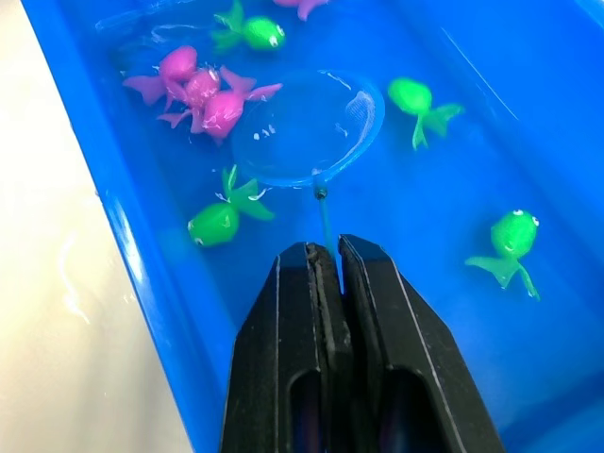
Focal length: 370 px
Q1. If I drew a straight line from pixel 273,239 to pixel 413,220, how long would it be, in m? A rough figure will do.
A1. Straight line: 0.06 meters.

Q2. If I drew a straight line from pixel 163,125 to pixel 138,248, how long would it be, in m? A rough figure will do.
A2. Straight line: 0.10 meters.

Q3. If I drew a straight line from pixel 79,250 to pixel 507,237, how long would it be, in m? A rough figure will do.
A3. Straight line: 0.20 meters.

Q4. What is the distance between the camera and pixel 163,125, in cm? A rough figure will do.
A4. Roughly 18 centimeters.

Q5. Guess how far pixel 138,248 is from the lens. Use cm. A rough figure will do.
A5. Somewhere near 10 centimeters.

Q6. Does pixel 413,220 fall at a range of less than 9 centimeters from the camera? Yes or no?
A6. no

